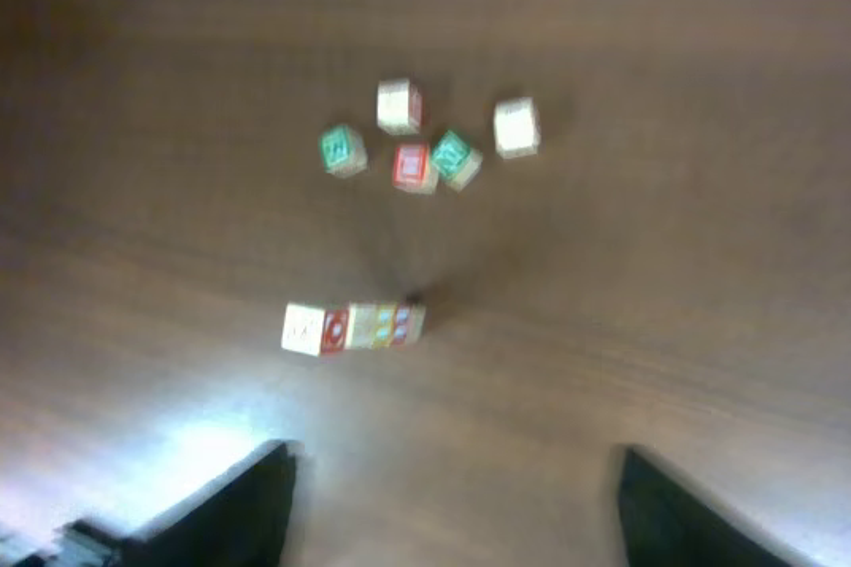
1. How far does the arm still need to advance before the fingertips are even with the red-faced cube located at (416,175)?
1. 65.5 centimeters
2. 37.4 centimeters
2
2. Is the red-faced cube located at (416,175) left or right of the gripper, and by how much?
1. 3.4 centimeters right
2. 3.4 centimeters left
2
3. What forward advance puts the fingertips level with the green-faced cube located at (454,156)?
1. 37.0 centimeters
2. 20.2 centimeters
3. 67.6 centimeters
1
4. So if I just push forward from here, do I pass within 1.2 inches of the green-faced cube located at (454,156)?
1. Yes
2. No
1
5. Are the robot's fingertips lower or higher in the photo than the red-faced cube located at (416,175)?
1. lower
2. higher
1
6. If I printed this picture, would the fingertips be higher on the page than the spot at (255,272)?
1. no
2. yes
1
